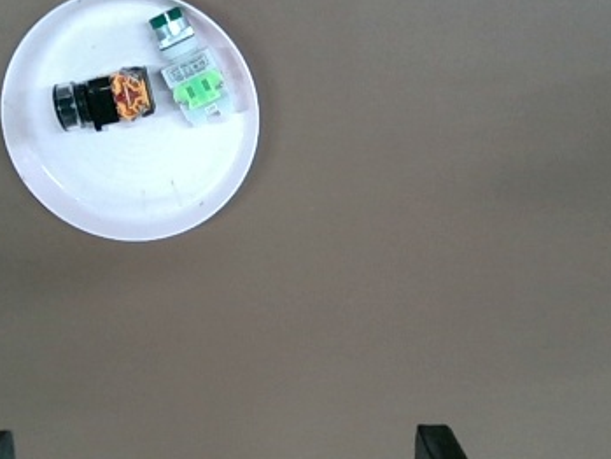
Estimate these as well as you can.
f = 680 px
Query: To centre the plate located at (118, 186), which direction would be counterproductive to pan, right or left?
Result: Right
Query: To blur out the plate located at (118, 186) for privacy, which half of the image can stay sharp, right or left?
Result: Right
